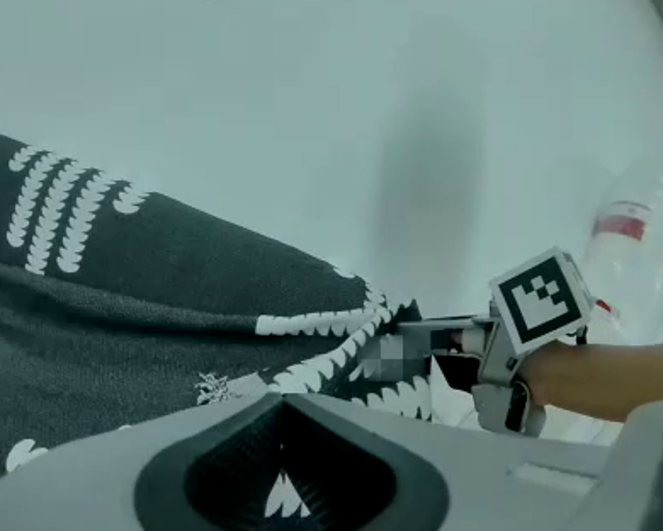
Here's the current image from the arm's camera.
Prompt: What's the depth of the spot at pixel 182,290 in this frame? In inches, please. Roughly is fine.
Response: 14 in

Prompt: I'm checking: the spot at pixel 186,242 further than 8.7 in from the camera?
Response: yes

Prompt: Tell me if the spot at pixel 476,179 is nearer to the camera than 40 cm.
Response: no

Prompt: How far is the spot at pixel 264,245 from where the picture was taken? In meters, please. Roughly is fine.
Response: 0.38 m

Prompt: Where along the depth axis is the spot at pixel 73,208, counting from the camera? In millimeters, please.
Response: 274 mm

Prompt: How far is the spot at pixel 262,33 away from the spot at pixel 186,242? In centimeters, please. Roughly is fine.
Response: 37 cm

